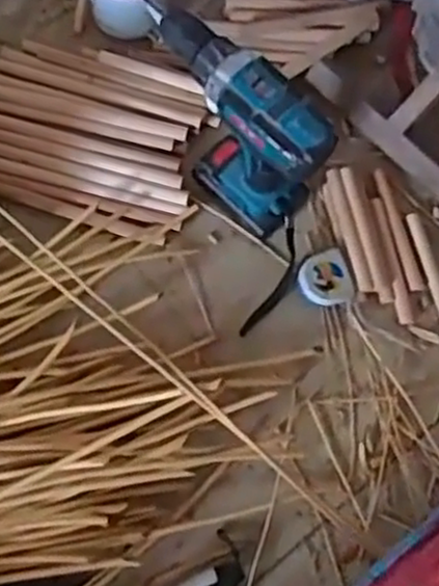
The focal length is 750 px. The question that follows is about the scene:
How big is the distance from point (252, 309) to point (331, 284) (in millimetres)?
83

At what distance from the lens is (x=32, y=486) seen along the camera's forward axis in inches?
25.61

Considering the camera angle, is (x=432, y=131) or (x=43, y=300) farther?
(x=432, y=131)

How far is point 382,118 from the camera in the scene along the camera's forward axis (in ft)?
2.592

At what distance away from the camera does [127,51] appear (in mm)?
804

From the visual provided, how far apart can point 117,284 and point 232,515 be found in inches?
9.62

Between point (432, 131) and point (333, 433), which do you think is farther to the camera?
point (432, 131)

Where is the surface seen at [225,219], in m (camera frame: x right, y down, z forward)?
(0.006, -0.078, 0.793)

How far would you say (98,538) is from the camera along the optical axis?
677mm

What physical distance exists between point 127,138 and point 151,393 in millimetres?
271

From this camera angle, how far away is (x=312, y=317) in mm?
786

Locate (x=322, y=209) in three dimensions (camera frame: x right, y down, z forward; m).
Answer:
(0.108, -0.089, 0.802)

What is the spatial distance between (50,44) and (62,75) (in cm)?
4.5

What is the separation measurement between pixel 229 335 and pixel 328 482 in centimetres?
16.7

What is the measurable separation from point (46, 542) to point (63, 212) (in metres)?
0.319

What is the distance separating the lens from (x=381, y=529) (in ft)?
2.414

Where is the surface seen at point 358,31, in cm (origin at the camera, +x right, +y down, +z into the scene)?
(15.5, -29.1, 82.9)

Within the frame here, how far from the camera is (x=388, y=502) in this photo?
0.742m

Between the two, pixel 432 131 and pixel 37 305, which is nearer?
pixel 37 305

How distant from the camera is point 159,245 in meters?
0.773

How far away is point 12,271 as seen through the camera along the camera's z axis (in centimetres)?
72.3
